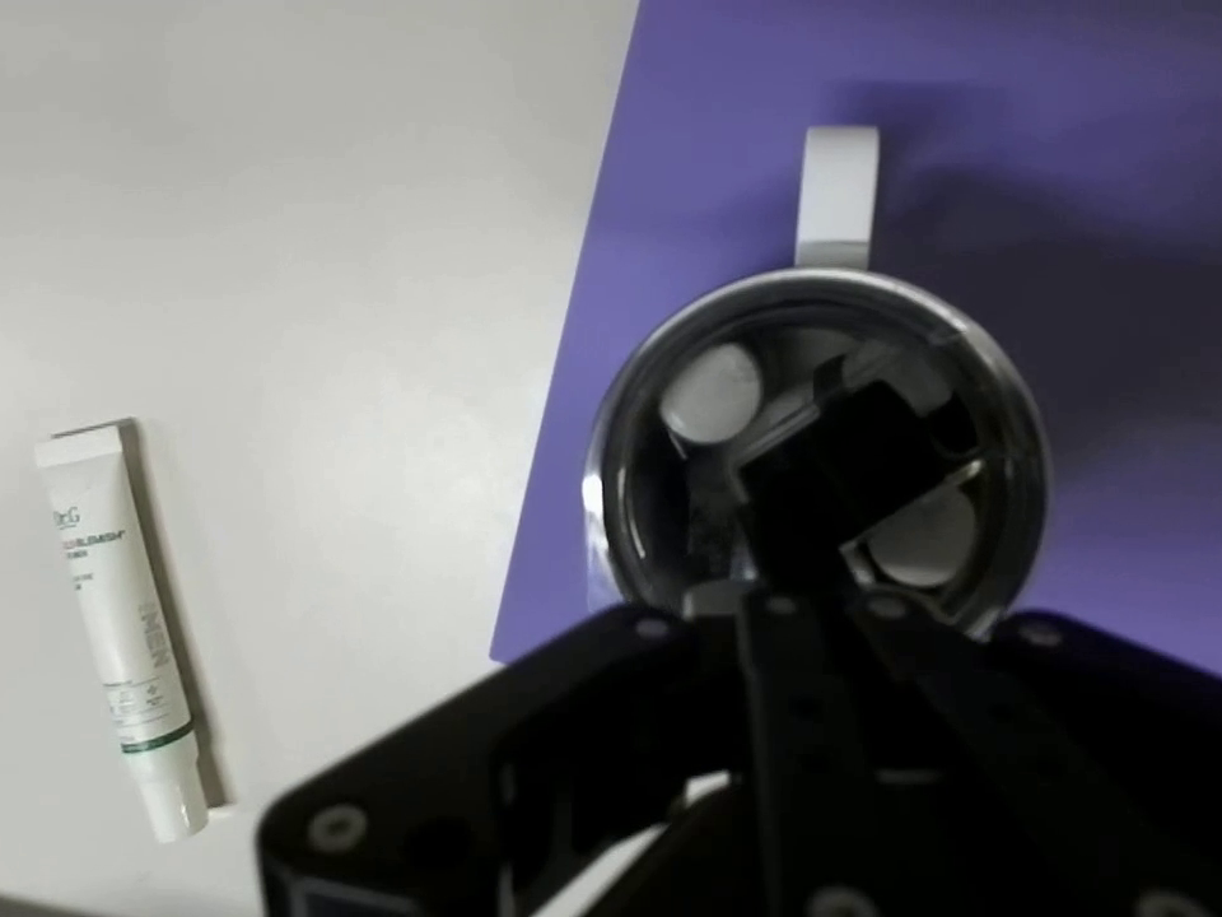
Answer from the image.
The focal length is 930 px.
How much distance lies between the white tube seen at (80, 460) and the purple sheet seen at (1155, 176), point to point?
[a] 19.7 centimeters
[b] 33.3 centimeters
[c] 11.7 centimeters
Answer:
b
